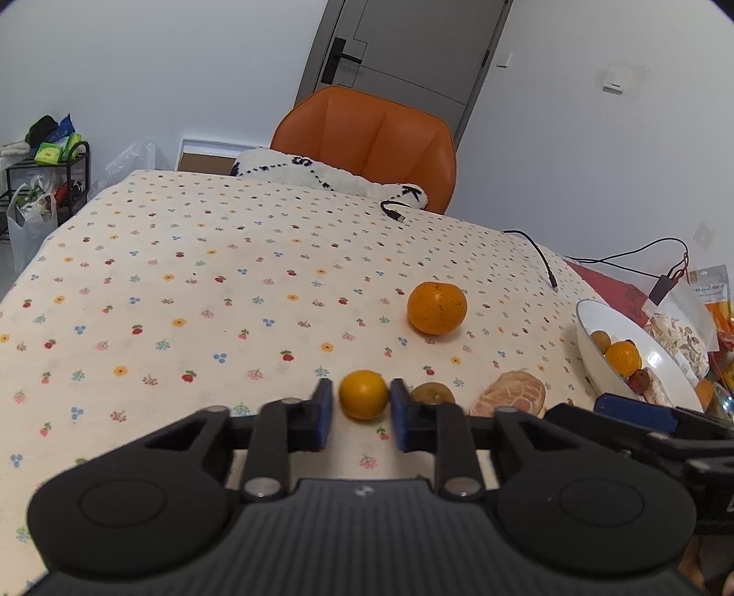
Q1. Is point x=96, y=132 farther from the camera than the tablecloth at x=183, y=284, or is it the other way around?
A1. Point x=96, y=132

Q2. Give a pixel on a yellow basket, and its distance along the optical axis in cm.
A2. Can't see any yellow basket

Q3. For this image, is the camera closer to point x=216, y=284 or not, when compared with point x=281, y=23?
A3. Yes

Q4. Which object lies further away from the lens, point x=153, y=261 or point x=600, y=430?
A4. Point x=153, y=261

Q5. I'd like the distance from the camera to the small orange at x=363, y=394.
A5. 15.1 centimetres

